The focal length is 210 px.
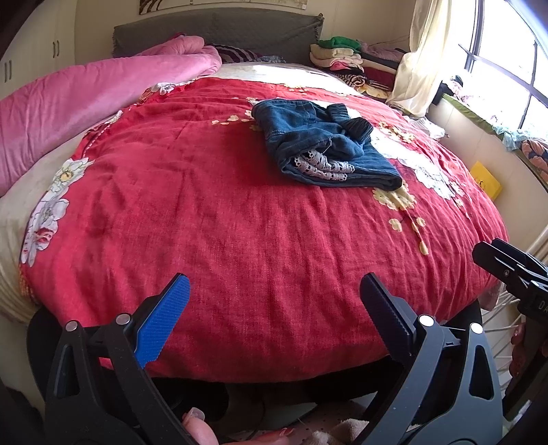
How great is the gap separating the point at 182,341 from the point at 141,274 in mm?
64

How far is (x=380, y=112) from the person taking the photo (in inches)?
21.86

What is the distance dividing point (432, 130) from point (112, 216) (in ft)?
5.78

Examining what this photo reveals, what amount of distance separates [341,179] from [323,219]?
0.06m

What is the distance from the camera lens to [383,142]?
0.37 metres

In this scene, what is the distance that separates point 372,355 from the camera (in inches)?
6.19

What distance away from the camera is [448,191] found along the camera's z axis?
29.5 cm

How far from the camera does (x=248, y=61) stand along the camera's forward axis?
4.527 feet

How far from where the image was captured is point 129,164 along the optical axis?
0.23 m

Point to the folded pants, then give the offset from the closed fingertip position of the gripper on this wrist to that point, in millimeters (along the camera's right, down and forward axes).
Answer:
[322,150], offset (53, -109, 86)

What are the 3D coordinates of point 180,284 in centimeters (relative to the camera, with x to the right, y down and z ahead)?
(-4.9, 3.5, 10.0)

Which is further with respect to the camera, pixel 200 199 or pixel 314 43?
pixel 314 43

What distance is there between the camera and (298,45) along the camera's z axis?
1531mm

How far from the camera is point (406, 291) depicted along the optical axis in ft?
0.56

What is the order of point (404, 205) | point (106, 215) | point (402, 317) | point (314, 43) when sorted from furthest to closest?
point (314, 43)
point (404, 205)
point (106, 215)
point (402, 317)

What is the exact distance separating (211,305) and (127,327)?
0.09 metres

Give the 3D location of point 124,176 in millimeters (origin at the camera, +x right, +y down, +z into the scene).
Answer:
(-182, -51, 208)

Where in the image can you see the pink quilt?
[85,102]

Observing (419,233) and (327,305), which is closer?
(327,305)
